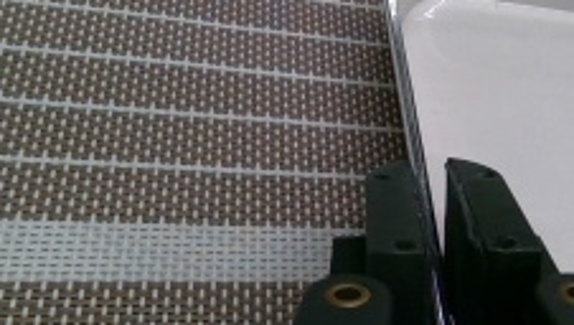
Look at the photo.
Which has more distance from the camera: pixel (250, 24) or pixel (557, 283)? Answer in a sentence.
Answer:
Checking pixel (557, 283) against pixel (250, 24), the farther from the camera turns out to be pixel (250, 24).
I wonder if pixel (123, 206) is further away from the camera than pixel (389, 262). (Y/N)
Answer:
Y.
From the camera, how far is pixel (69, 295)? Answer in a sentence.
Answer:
The camera is separated from pixel (69, 295) by 10.0 cm.
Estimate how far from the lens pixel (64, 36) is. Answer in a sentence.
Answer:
In camera coordinates, pixel (64, 36) has a depth of 12.7 cm.
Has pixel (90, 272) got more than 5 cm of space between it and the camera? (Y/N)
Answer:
Y.
